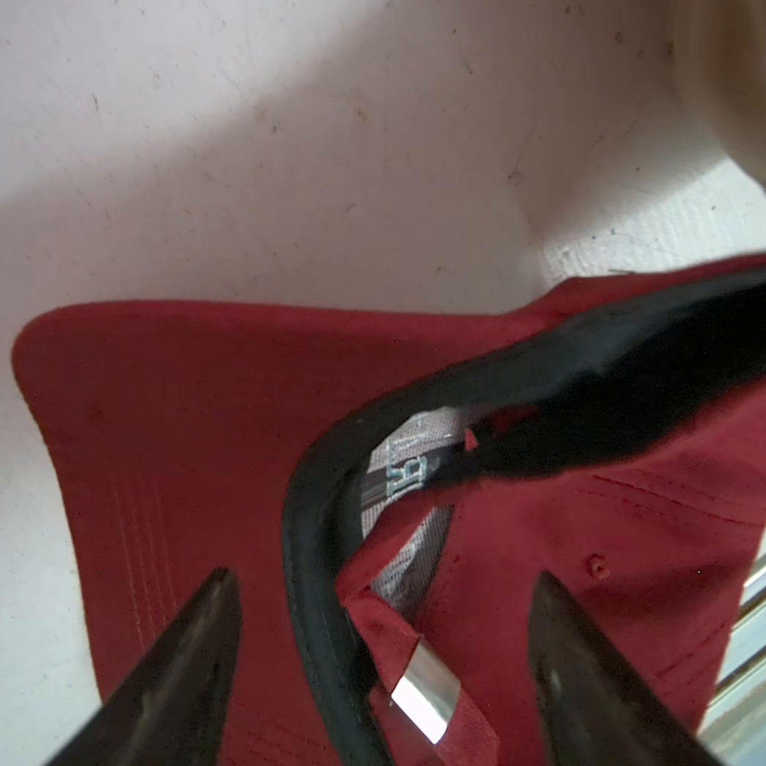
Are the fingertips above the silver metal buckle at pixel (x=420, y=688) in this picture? yes
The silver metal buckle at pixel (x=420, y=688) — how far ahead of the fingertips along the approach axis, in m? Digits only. 0.031
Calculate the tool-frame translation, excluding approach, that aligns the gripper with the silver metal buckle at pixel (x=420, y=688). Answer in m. 0.014 to the right, then 0.086 down
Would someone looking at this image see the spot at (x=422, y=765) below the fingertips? yes
